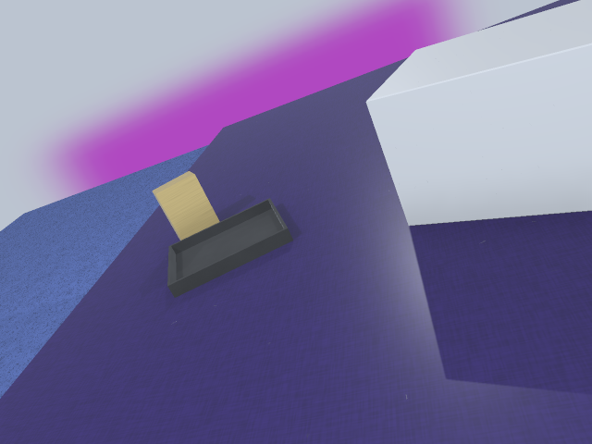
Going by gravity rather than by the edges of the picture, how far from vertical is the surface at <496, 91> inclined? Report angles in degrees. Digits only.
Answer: 0
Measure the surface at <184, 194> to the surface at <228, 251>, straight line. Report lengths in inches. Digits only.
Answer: 3
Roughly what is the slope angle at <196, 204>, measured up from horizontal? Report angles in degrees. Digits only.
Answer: 90
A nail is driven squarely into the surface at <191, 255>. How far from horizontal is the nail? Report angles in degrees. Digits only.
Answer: 90
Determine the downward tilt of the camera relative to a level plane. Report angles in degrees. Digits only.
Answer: 24
